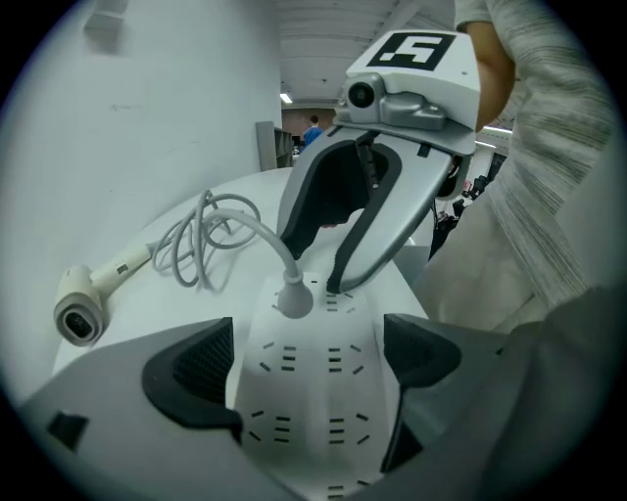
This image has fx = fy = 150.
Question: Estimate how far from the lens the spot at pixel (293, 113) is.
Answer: 349.9 centimeters

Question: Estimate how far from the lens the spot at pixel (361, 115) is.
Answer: 10.1 centimeters

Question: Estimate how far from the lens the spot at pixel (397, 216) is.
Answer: 7.8 centimeters

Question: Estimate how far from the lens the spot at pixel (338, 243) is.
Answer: 21.1 centimeters

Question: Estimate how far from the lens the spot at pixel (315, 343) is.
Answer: 8.7 centimeters

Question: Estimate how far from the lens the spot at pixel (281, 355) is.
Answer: 7.9 centimeters

